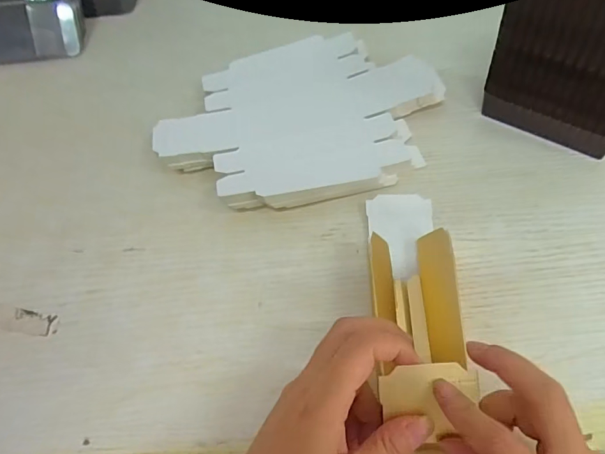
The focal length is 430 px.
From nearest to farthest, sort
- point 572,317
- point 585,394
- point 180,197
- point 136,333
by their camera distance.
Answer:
1. point 585,394
2. point 572,317
3. point 136,333
4. point 180,197

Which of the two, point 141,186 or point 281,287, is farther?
point 141,186

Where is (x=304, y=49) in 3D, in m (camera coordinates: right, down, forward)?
(0.003, -0.180, 0.436)

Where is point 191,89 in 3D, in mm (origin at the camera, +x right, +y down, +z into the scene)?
(-111, -138, 445)

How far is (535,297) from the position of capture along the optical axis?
0.284m

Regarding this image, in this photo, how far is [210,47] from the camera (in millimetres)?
473

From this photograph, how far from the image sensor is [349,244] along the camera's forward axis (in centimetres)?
32.8

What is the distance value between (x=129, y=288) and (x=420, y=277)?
0.701ft

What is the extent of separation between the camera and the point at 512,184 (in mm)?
337

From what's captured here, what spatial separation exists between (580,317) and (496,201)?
0.105 meters

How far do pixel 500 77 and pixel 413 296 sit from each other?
0.197 meters

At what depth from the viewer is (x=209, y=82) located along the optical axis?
0.434 metres

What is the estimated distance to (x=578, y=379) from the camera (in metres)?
0.252

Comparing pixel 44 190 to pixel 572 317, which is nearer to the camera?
pixel 572 317

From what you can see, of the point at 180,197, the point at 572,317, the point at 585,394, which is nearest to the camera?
the point at 585,394

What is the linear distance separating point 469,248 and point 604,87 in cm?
15.0

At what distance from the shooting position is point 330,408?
0.661 feet

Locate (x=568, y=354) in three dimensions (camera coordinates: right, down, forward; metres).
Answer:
(0.171, 0.082, 0.261)

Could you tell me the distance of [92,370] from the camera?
301 mm

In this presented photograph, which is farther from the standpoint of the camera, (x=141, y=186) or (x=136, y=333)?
(x=141, y=186)

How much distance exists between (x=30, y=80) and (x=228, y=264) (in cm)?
33.8

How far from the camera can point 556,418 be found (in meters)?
0.181

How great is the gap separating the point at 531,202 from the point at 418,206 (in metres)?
0.089
